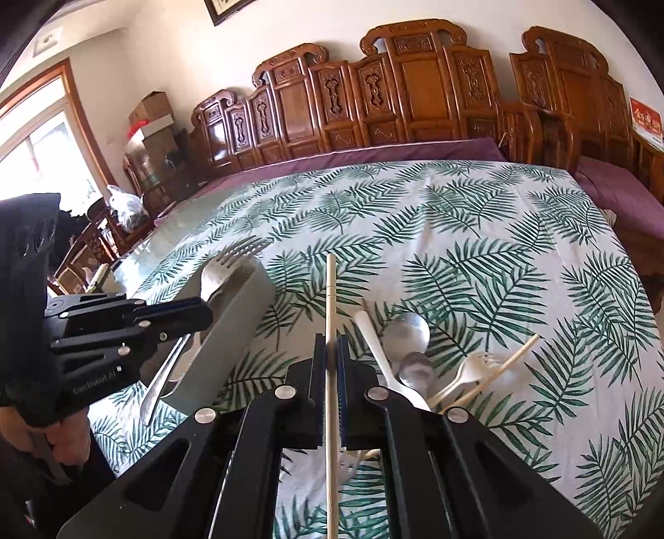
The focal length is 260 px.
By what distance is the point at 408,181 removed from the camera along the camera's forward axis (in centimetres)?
47.3

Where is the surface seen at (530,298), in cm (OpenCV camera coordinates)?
(21.3, 1.9, 21.1)

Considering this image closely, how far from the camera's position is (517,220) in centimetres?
30.1

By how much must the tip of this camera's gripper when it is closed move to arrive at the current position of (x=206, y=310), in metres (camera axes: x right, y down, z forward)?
(-0.084, -0.016, 0.026)

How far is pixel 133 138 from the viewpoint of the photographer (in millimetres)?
1337

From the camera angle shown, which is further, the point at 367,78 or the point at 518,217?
the point at 367,78

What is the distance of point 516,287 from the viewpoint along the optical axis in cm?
22.7

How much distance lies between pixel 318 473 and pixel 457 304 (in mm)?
205

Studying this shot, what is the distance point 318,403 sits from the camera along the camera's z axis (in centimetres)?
7.7

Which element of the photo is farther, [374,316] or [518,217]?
[518,217]

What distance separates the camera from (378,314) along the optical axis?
0.264 m

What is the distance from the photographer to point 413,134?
39.99 inches

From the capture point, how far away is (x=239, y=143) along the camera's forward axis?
147.5 centimetres

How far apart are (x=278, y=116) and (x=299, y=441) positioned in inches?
62.72

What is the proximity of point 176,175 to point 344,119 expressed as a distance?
132.3 centimetres

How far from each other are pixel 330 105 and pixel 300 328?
1.272 m

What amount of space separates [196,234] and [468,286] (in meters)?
0.638

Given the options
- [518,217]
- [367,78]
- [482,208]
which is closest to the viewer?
[518,217]

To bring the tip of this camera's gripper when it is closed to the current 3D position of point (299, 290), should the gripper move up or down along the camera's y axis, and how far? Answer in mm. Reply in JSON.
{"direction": "up", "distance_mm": 24}

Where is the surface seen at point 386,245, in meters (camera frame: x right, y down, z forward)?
(0.077, -0.047, 0.343)

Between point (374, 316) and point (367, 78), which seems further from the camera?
point (367, 78)

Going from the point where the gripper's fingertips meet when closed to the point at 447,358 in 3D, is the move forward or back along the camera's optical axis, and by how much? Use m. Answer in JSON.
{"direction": "forward", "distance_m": 0.074}

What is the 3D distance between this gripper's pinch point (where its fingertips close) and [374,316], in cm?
14.1

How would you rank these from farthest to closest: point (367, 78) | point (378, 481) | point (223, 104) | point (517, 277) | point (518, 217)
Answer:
1. point (223, 104)
2. point (367, 78)
3. point (518, 217)
4. point (517, 277)
5. point (378, 481)

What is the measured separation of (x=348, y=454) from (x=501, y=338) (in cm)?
16.9

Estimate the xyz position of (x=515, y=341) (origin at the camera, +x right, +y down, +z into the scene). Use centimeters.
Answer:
(17.1, 5.7, 18.7)

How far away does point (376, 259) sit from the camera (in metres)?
0.330
